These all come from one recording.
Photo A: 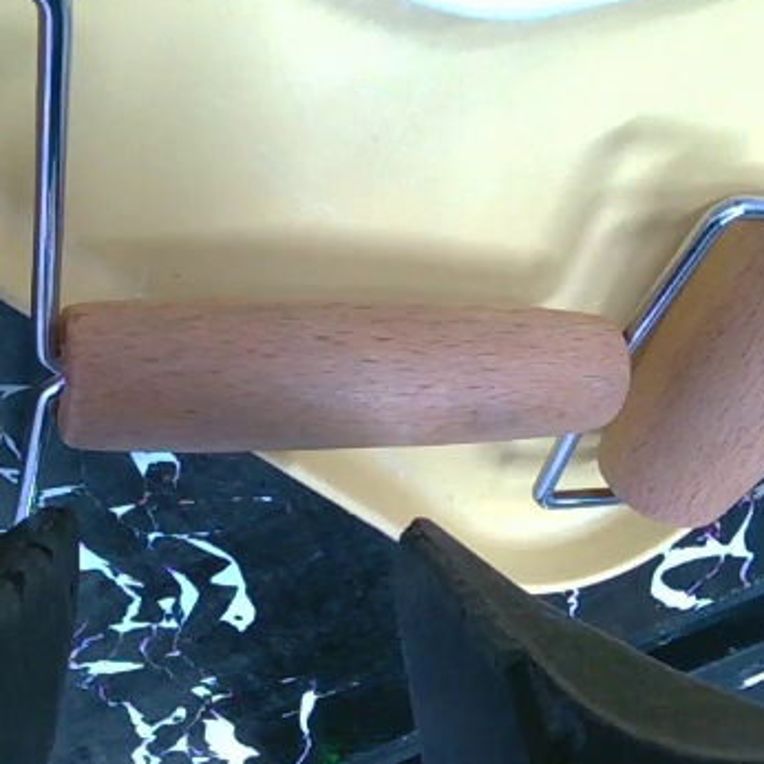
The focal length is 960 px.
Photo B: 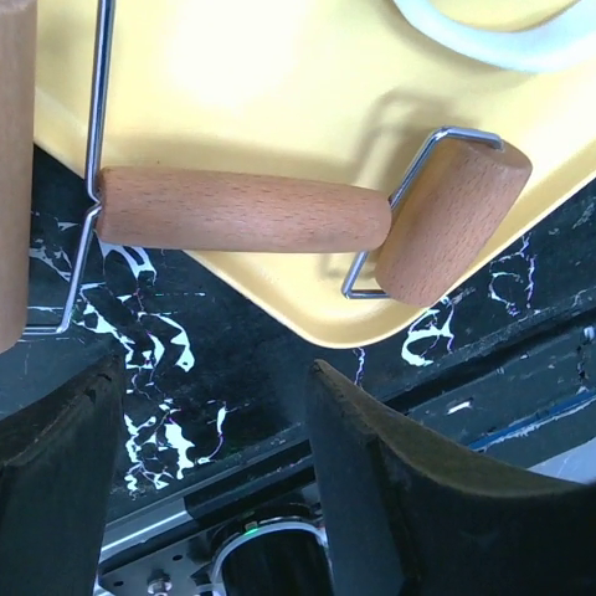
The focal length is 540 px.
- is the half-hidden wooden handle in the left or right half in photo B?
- right
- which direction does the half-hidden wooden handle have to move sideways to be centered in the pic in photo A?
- right
